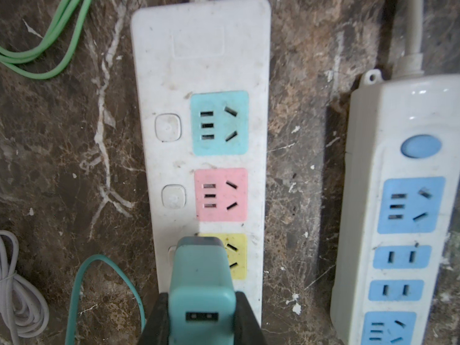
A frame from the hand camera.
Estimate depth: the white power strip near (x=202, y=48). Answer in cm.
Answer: 11.5 centimeters
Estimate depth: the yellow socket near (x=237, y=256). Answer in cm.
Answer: 14.3 centimeters
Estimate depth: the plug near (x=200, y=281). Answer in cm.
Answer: 8.0 centimeters
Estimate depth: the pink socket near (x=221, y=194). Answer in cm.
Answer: 13.4 centimeters
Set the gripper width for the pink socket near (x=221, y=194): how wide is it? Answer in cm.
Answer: 3.3 centimeters
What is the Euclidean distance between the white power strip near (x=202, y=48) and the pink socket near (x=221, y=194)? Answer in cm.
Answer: 8.0 centimeters
